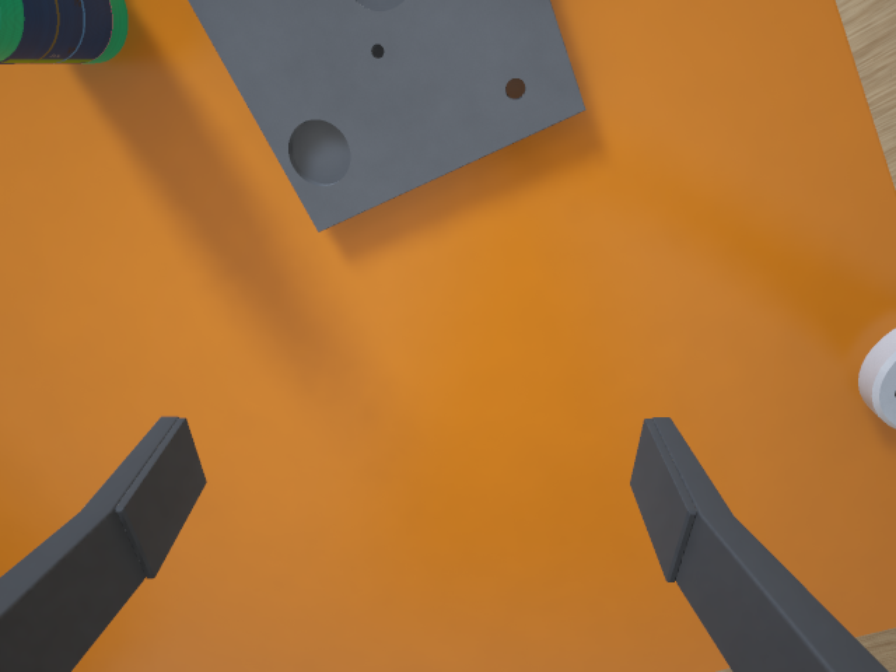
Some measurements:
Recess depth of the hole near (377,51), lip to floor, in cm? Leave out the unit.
0.7
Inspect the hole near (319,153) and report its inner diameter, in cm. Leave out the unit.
4.1
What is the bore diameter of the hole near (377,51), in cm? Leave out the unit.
0.8
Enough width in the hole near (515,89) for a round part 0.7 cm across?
yes
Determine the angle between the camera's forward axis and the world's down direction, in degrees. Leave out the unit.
28
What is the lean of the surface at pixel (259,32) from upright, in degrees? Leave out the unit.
90
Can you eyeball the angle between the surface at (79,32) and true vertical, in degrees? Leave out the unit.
0
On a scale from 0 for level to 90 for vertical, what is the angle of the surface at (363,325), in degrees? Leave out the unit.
0
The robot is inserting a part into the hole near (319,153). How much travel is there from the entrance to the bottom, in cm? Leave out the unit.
0.7
